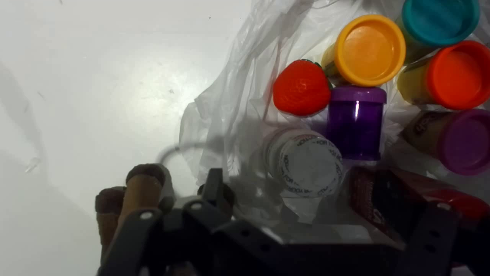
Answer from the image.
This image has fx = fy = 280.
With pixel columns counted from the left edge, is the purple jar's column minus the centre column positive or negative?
positive

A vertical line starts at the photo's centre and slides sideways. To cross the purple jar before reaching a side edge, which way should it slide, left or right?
right

